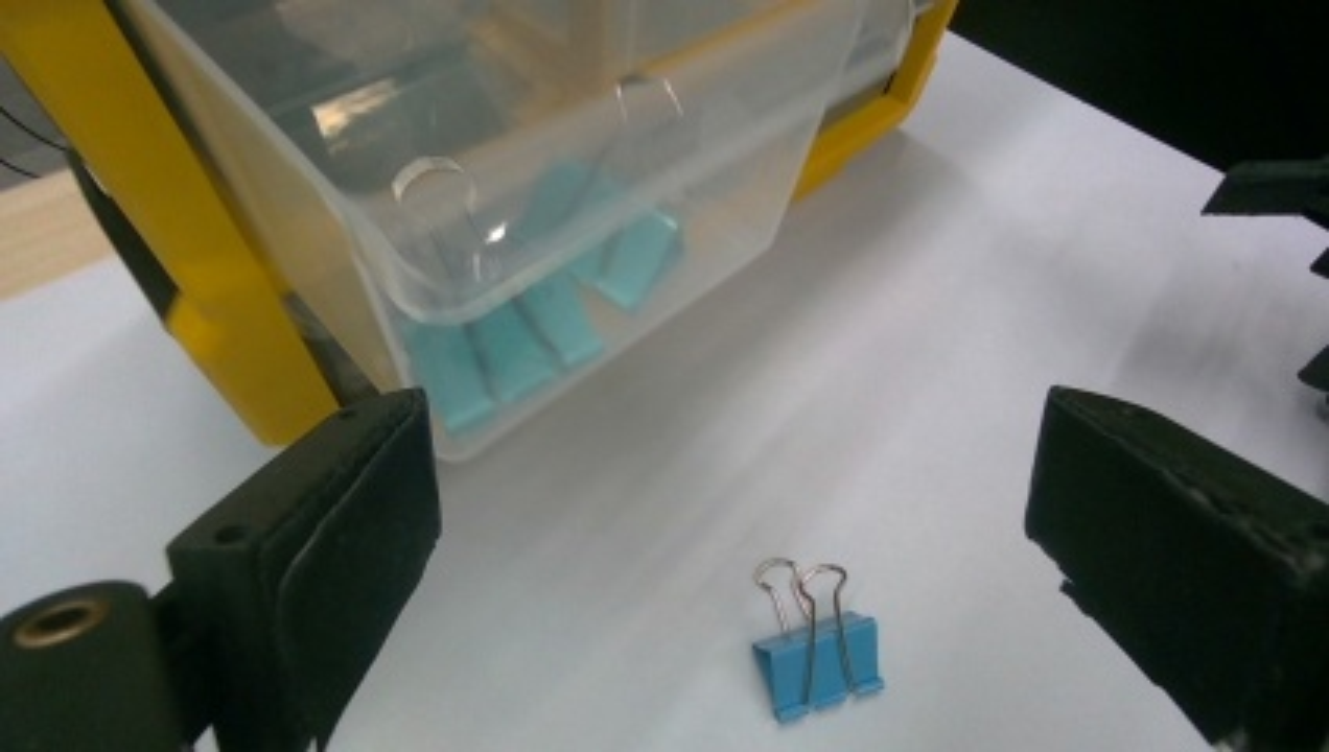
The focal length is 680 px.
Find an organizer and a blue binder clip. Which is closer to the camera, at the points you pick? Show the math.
Organizer: at (509, 164), depth ~ 9.1 cm
Blue binder clip: at (819, 659), depth ~ 23.8 cm
Comparison: 9.1 < 23.8
Answer: organizer
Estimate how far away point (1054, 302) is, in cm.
36.7
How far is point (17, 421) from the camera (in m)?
0.271
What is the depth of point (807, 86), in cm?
13.3
